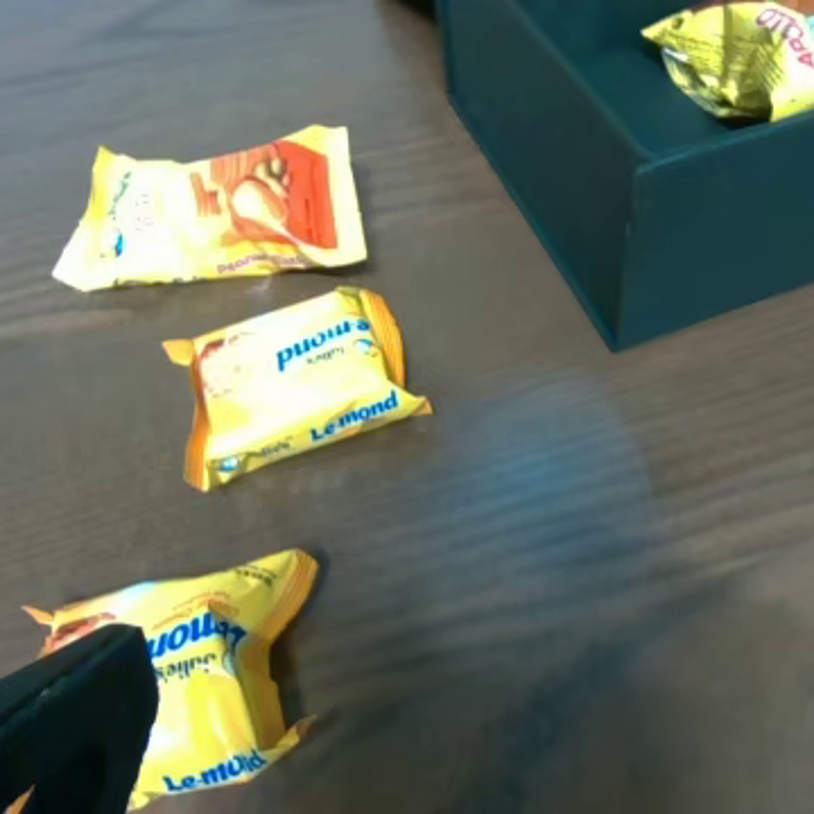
(1) Which direction should the gripper move sideways to give the yellow packet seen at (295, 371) a wide berth?
Solution: right
(2) Which way, right or left, should the box seen at (693, 213) be shifted to be centred horizontally in the image?
Solution: left
(3) The box seen at (693, 213) doesn't move. Which direction in the frame, up or down, does the yellow packet have to travel to reach it?
Solution: up
